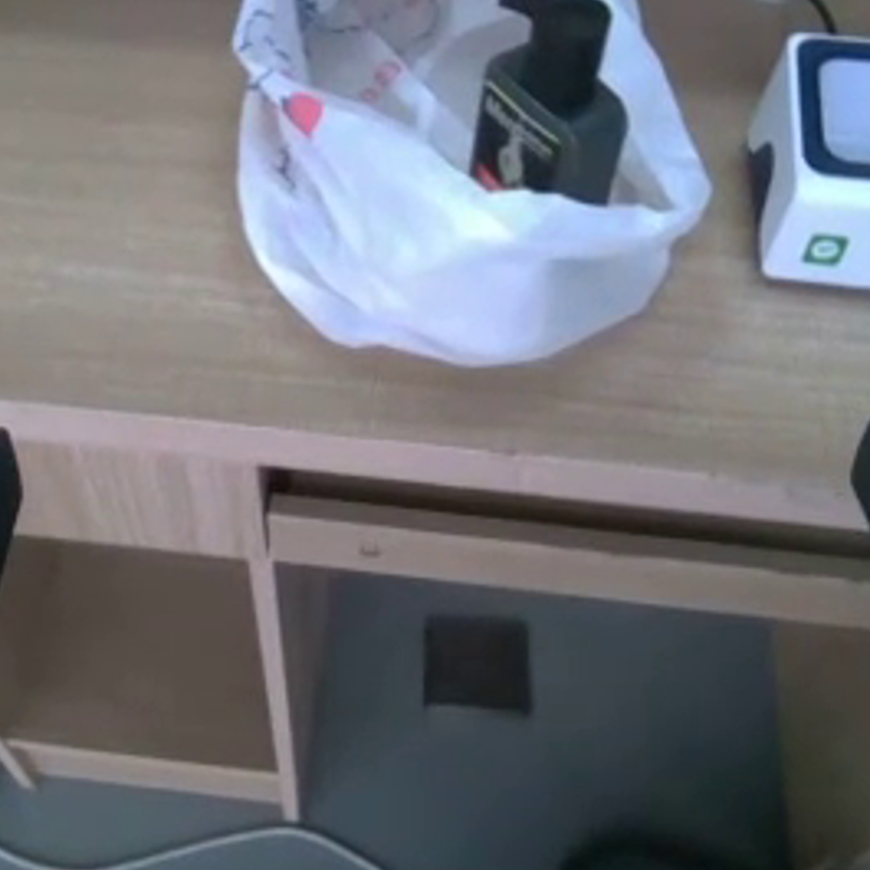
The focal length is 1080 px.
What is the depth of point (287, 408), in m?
0.484
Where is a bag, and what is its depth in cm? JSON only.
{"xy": [444, 270], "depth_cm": 43.1}
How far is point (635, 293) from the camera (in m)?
0.496
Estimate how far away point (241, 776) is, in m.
1.029
